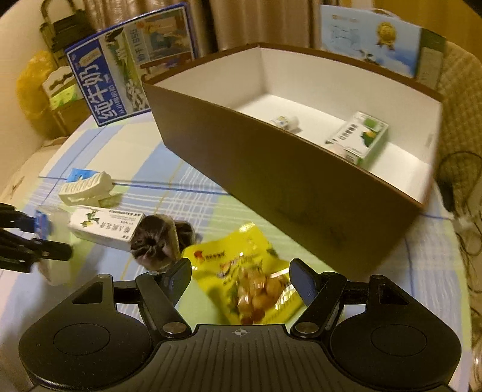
- Could you tell me the width of the packet seen at (240, 270)?
- Somewhere near 0.070 meters.
